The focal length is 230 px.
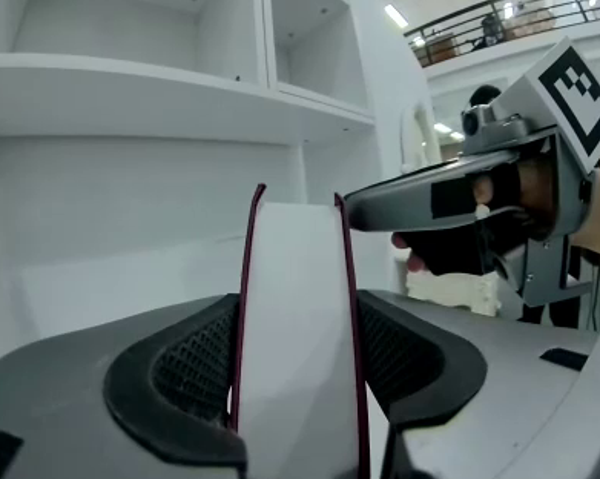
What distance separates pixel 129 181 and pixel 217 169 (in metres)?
0.182

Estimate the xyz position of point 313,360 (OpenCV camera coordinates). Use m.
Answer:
(0.005, 0.045, 0.086)

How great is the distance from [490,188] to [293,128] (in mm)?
389

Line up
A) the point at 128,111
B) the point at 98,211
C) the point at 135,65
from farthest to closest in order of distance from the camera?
the point at 98,211 > the point at 128,111 > the point at 135,65

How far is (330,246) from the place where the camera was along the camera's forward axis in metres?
0.103

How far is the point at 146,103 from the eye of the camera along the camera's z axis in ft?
0.720

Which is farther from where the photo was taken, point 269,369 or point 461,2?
point 461,2

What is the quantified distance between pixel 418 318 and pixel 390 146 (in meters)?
1.135

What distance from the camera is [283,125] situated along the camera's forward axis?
0.397m

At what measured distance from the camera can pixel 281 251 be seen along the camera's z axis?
0.328ft

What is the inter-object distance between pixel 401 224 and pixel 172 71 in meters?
0.252

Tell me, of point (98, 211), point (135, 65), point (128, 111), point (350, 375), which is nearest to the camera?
point (350, 375)

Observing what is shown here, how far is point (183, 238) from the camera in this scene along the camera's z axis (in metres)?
0.442

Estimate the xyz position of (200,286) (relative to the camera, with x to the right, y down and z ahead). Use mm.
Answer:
(-208, 105, 479)

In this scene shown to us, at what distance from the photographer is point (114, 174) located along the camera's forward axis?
331mm

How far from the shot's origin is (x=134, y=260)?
1.250 feet

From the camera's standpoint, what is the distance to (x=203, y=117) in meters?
0.304

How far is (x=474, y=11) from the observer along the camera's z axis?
6.440 feet

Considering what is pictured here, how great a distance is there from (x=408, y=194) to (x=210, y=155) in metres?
0.443

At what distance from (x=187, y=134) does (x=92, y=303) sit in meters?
0.361

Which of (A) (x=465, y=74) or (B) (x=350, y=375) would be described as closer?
(B) (x=350, y=375)

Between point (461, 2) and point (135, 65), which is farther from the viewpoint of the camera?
point (461, 2)

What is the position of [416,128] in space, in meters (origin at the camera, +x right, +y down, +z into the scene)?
(0.759, -0.675, 1.278)
